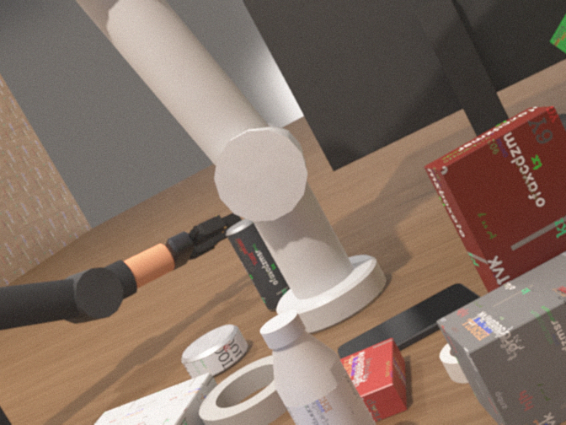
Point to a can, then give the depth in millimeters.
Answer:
(215, 352), 882 millimeters

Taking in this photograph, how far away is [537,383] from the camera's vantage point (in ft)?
1.527

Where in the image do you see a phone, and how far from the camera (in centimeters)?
[413,321], 72.1 centimeters

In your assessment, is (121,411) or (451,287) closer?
(451,287)

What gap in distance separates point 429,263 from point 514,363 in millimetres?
423

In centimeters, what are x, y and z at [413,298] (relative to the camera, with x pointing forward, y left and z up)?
(80.2, -14.6, -9.7)

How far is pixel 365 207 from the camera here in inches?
53.55

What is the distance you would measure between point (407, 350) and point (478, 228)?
205mm

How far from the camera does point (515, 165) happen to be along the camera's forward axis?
1.710 ft

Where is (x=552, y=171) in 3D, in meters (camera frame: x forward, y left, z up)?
(0.525, -0.196, 0.030)

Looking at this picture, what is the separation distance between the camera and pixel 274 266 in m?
1.009

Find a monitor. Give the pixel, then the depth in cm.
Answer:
(404,63), 117.1 cm

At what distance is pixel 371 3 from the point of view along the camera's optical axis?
1155 mm

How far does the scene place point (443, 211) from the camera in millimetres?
1066

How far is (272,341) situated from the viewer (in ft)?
1.624

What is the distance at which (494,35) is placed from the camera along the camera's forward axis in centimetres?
112.7

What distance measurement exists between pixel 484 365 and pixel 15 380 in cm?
130.1

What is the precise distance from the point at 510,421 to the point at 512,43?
2.613 feet

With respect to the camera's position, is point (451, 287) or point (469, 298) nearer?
point (469, 298)

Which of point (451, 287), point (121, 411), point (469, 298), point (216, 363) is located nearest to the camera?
point (469, 298)
